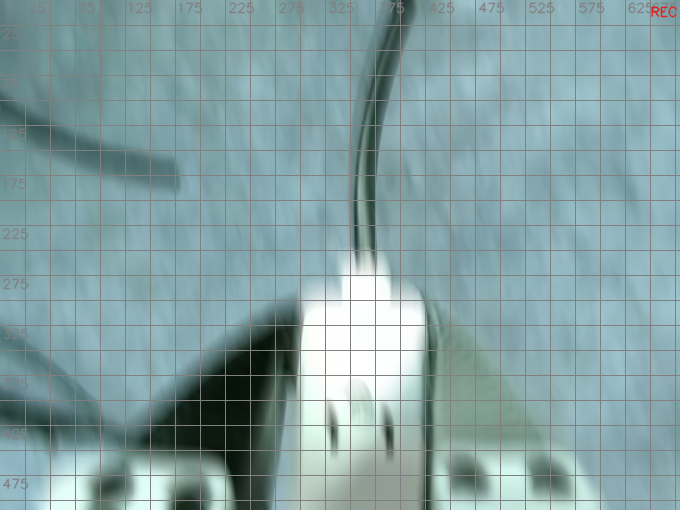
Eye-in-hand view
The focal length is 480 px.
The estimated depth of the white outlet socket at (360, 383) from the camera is 10.3cm.
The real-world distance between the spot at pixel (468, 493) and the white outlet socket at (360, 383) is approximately 3.7cm.
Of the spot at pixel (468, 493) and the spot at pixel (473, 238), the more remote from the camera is the spot at pixel (473, 238).
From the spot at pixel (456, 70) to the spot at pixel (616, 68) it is 4.4cm.
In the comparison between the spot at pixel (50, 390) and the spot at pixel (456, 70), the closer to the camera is the spot at pixel (456, 70).
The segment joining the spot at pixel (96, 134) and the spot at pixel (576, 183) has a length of 14.5cm.
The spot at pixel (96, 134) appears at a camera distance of 14.2cm.
